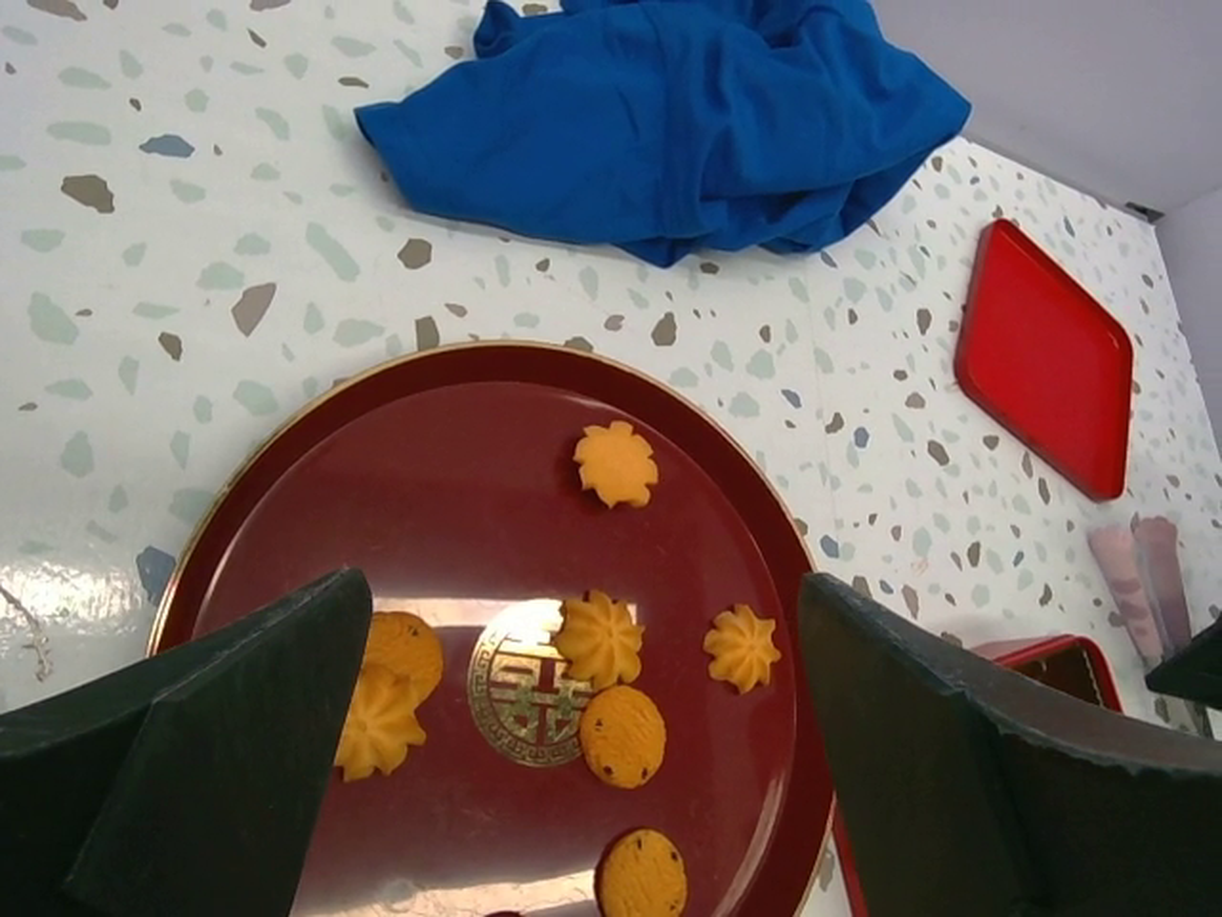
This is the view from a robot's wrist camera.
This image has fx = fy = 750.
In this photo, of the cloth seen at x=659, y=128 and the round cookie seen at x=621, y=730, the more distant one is the cloth.
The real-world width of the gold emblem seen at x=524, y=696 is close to 4.3 centimeters.
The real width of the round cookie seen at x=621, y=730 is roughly 4.3 centimeters.
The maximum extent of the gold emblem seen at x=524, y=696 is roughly 6.8 centimeters.
